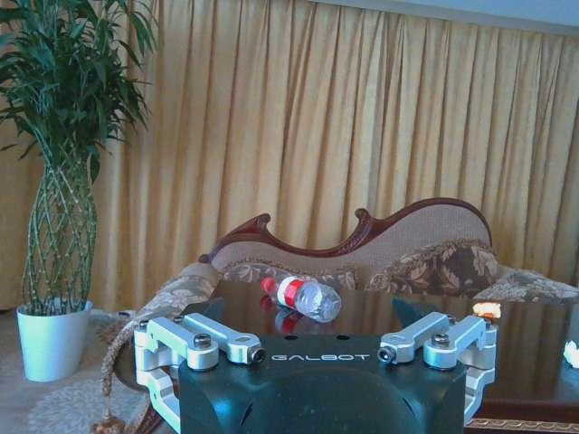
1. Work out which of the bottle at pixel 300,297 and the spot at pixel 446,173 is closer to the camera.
bottle at pixel 300,297
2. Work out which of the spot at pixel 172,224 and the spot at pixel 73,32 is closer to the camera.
spot at pixel 73,32
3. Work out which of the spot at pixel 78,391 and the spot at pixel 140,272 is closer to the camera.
spot at pixel 78,391
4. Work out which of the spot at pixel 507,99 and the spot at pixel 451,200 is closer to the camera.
spot at pixel 451,200
